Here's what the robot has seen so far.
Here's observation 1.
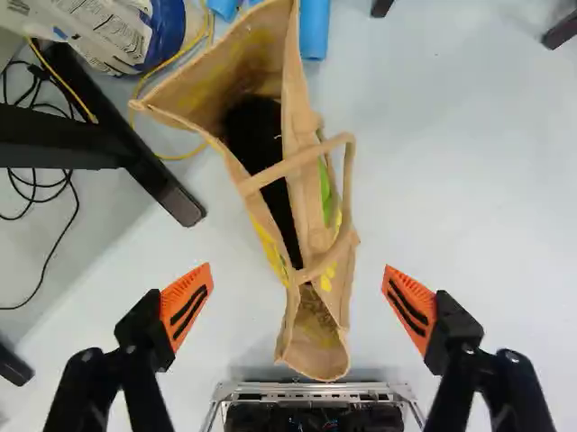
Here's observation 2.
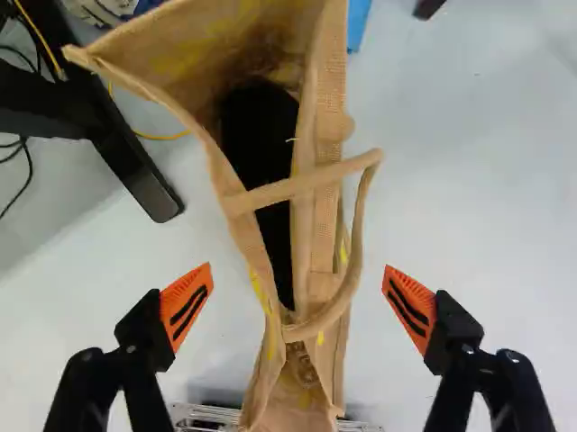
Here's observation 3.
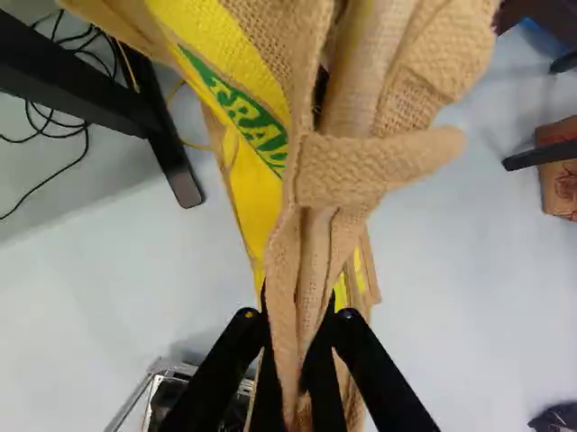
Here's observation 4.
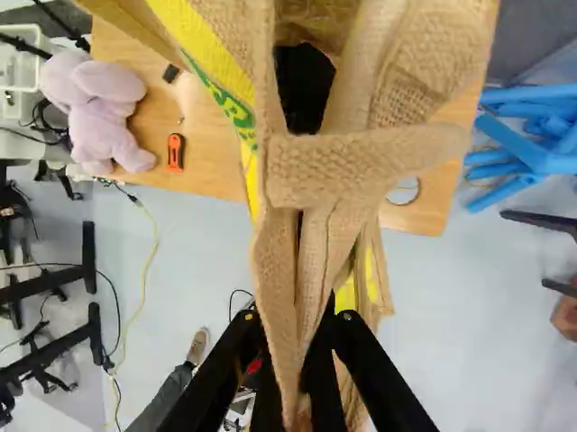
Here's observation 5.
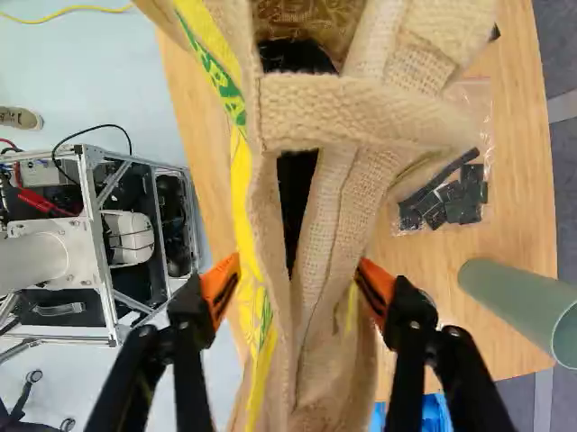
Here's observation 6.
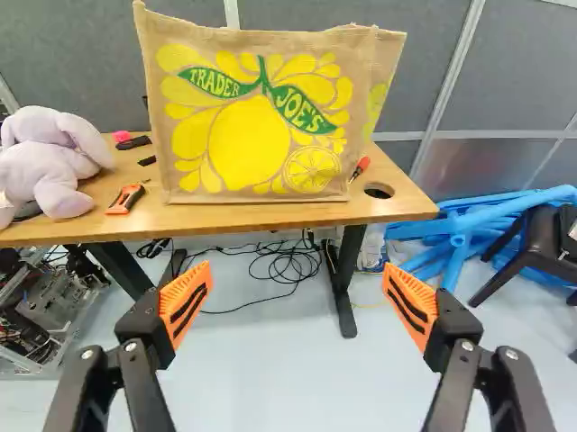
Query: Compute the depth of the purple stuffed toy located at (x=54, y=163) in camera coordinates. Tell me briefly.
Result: 43.9 cm or so.
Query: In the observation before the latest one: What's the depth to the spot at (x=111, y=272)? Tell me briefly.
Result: About 67.2 cm.
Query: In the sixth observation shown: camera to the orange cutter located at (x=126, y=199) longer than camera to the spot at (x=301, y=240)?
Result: nope
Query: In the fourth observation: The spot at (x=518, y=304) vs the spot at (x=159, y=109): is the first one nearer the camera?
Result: nope
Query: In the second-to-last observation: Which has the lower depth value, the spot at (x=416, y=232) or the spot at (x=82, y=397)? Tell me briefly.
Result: The spot at (x=416, y=232) sits closer.
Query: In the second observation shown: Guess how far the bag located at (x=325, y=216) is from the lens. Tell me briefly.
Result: Looks like 19.6 cm.
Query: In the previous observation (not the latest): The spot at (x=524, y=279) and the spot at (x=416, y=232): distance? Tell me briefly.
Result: Around 14.3 cm.
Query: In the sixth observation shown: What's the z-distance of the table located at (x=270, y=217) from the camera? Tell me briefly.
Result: Depth: 46.5 cm.
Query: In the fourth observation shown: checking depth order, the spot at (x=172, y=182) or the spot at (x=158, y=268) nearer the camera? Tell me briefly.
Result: Going with the spot at (x=172, y=182).
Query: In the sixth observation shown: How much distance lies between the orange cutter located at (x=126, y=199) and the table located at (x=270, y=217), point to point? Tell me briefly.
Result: approx 33.2 cm
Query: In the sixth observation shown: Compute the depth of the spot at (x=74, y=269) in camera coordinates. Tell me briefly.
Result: The spot at (x=74, y=269) sits about 94.0 cm away.
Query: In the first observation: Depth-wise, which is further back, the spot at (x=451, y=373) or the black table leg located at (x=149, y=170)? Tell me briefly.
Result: The black table leg located at (x=149, y=170) is the more distant one.
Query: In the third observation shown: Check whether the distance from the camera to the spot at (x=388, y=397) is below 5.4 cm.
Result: nope
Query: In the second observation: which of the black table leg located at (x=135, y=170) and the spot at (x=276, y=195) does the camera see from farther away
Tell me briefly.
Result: The black table leg located at (x=135, y=170) is further.
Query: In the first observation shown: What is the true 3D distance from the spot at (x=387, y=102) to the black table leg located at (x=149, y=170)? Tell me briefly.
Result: It comes to 59.9 cm.
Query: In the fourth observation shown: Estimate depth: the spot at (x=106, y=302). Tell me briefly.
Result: Its depth is about 169.3 cm.
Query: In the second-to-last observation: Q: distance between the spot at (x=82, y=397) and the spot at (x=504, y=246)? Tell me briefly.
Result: The distance is about 218.3 cm.
